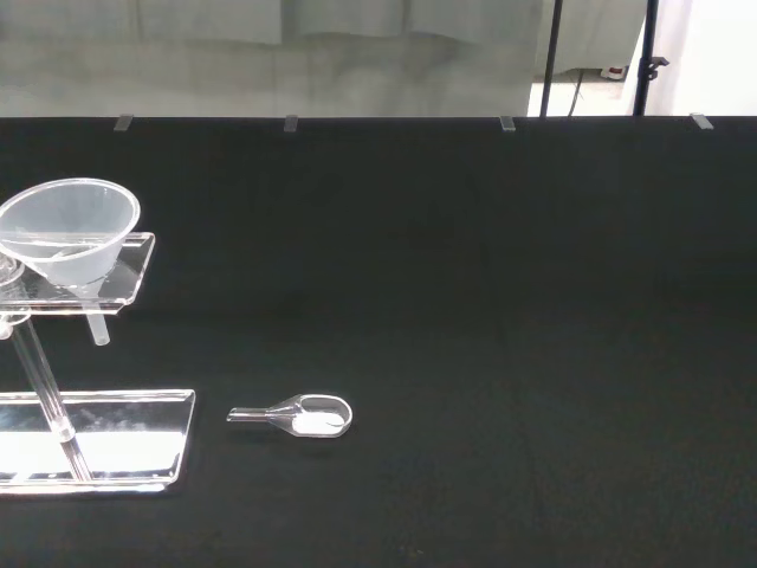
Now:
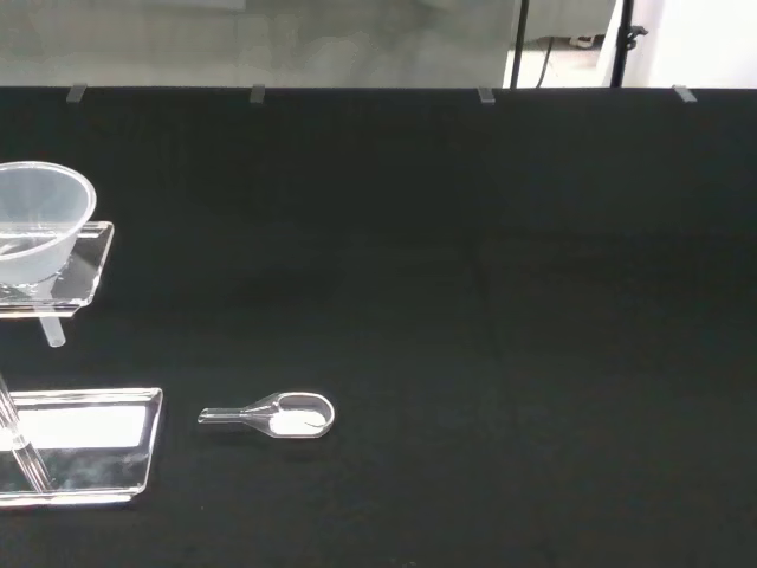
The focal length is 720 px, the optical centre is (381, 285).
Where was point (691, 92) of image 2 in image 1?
[708, 120]
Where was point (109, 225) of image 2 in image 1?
[151, 235]
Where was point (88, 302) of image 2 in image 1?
[130, 301]
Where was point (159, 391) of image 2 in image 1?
[192, 392]
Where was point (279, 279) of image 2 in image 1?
[305, 293]
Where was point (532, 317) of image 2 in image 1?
[544, 331]
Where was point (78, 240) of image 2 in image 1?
[123, 249]
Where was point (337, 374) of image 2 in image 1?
[357, 380]
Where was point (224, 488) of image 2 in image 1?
[248, 480]
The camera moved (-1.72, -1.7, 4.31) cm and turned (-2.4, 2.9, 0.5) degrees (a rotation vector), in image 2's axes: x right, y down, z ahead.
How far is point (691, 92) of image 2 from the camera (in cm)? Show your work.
Match in image 1: (708, 120)
Lens distortion: small
With the camera's turn undone = (708, 120) rotated by (2.4, -2.9, -0.5) degrees = (667, 89)
Parallax in x = 667 - 691 = -24 px
Pixels from centre = 667 - 381 = 286 px
Depth = (focal length * move right - pixels from centre * move ahead) / parallax = (720 * (-1.72) - 286 * 4.31) / (-24) = (-1238.4 - 1232.66) / (-24) = -2471.06 / (-24) = 103.0 cm
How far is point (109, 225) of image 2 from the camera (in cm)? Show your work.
Match in image 1: (151, 235)
Lens distortion: small
With the camera's turn undone = (151, 235) rotated by (2.4, -2.9, -0.5) degrees = (109, 206)
Parallax in y = 206 - 225 = -19 px
Pixels from centre = 206 - 285 = -79 px
Depth = (focal length * move down - pixels from centre * move ahead) / parallax = (720 * (-1.7) - (-79) * 4.31) / (-19) = (-1224 - (-340.49)) / (-19) = -883.51 / (-19) = 46.5 cm
